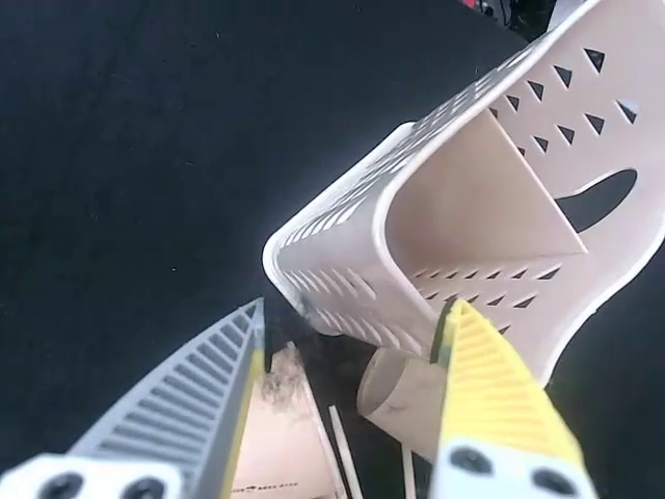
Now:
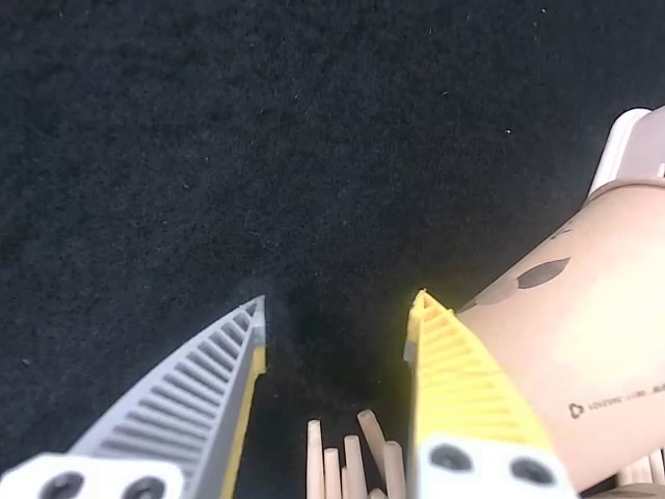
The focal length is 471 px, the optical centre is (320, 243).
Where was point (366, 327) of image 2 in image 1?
hidden
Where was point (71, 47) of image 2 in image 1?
out of view
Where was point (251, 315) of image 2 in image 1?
on the gripper
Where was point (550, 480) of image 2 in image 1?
on the gripper
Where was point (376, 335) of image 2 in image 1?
hidden
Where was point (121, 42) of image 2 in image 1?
out of view
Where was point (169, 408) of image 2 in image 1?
on the gripper
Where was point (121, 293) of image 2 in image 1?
out of view
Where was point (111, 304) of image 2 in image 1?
out of view
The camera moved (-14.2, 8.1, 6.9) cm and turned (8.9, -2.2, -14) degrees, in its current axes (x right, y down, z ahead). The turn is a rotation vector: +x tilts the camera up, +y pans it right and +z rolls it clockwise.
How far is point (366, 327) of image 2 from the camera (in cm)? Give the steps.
Same point in image 1: hidden, so can't triangulate
Depth by eye ≈ 15.5 cm
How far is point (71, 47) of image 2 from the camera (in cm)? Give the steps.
Same point in image 1: out of view, so can't triangulate
Depth by eye ≈ 14.2 cm
